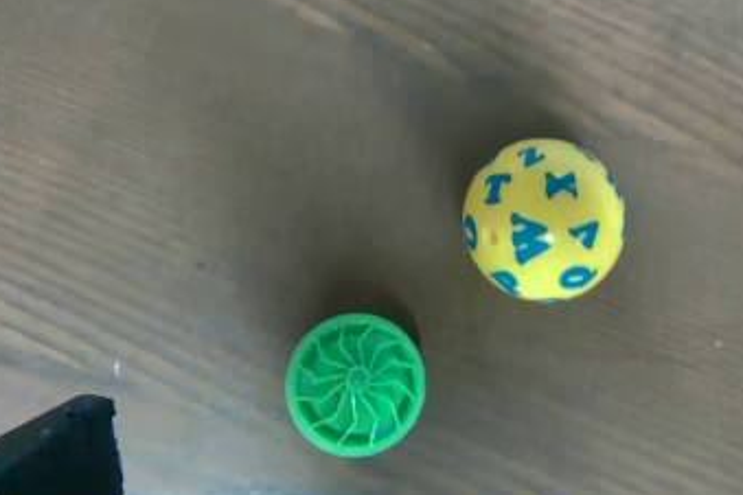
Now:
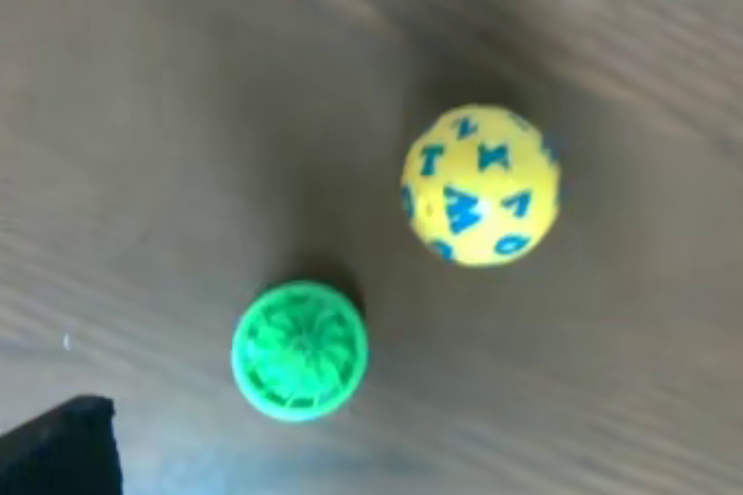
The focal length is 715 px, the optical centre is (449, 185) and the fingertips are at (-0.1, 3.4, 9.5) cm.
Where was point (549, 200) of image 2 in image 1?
[616, 232]
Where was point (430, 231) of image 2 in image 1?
[494, 260]
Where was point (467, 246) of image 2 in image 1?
[533, 277]
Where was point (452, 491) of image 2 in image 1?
out of view
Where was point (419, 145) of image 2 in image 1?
[483, 174]
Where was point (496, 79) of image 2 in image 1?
[553, 118]
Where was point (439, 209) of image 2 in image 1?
[505, 237]
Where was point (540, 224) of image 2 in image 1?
[607, 256]
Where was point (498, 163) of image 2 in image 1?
[566, 191]
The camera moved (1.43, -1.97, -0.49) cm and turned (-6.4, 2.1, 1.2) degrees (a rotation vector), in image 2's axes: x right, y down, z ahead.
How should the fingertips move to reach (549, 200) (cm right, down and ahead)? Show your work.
Same point in image 1: (616, 232)
Lens distortion: small
With the camera's turn undone = (616, 232) rotated by (6.4, -2.1, -1.2) degrees = (589, 149)
Parallax in y = 149 − 200 = -51 px
Pixels from centre = 149 − 185 = -36 px
Depth = (focal length × move down − pixels from centre × move ahead) / parallax = (715 × (-1.97) − (-36) × (-0.49)) / (-51) = (-1408.55 − 17.64) / (-51) = -1426.19 / (-51) = 28.0 cm
Right of the camera = (x − centre x) × depth / focal length = (549 − 449) × 28.0 / 715 = 3.9 cm
Down from the camera = (y − centre y) × depth / focal length = (200 − 185) × 28.0 / 715 = 0.6 cm
From the fingertips = (right, down, depth) − fingertips = (3.9, 0.6, 28.0) − (-0.1, 3.4, 9.5) = (4.0, -2.8, 18.5) cm
Would closing now pinch that exact spot? no
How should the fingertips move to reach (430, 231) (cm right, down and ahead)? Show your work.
Same point in image 1: (494, 260)
Lens distortion: small
With the camera's turn undone = (494, 260) rotated by (6.4, -2.1, -1.2) degrees = (468, 179)
Parallax in y = 179 − 231 = -52 px
Pixels from centre = 179 − 185 = -6 px
Depth = (focal length × move down − pixels from centre × move ahead) / parallax = (715 × (-1.97) − (-6) × (-0.49)) / (-52) = (-1408.55 − 2.94) / (-52) = -1411.49 / (-52) = 27.1 cm
Right of the camera = (x − centre x) × depth / focal length = (430 − 449) × 27.1 / 715 = -0.7 cm
Down from the camera = (y − centre y) × depth / focal length = (231 − 185) × 27.1 / 715 = 1.7 cm
From the fingertips = (right, down, depth) − fingertips = (-0.7, 1.7, 27.1) − (-0.1, 3.4, 9.5) = (-0.6, -1.7, 17.6) cm
Would closing now pinch that exact spot? no
